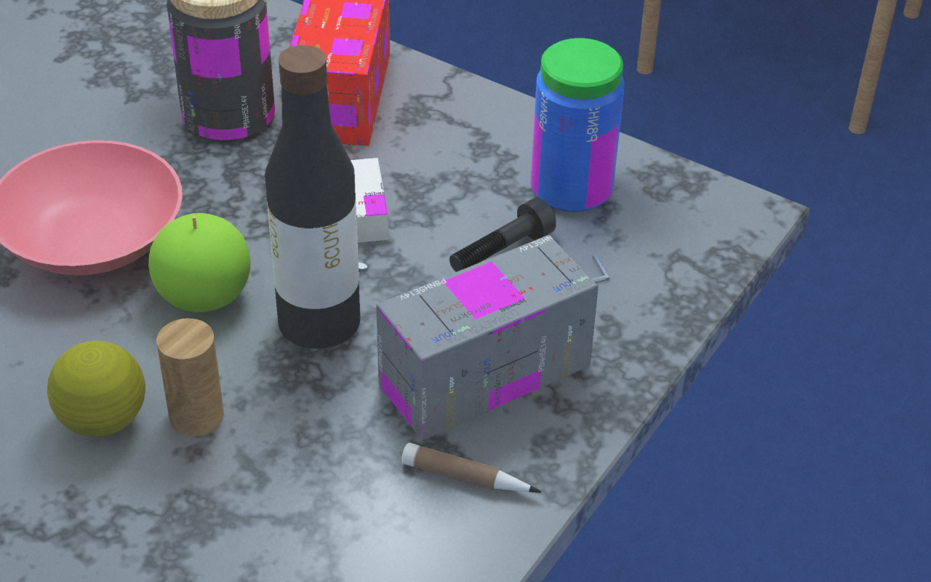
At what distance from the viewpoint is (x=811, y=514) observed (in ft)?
6.86

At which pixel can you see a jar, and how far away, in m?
[577, 124], 1.189 m

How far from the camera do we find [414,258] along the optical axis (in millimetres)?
1214

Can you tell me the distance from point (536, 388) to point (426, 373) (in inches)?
4.30

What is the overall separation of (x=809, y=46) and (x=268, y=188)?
1.98 metres

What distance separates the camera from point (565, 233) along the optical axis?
1.24m

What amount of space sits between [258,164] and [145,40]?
0.21 m

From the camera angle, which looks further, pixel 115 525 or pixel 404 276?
pixel 404 276

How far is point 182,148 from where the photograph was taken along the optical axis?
130.5 cm

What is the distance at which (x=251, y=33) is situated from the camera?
124.8 cm

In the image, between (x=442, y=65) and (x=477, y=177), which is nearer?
(x=477, y=177)

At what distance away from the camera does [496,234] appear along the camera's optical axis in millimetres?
1203

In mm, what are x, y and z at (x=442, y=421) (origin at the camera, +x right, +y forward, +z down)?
(-15, 1081, 88)

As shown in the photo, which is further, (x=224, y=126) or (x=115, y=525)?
(x=224, y=126)

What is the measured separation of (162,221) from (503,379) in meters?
0.31

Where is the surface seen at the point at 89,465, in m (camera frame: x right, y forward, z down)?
(-0.250, 1.062, 0.116)

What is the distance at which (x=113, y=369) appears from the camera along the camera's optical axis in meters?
1.04

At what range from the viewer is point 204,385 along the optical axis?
3.456ft

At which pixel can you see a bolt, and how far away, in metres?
(526, 224), 1.213 metres
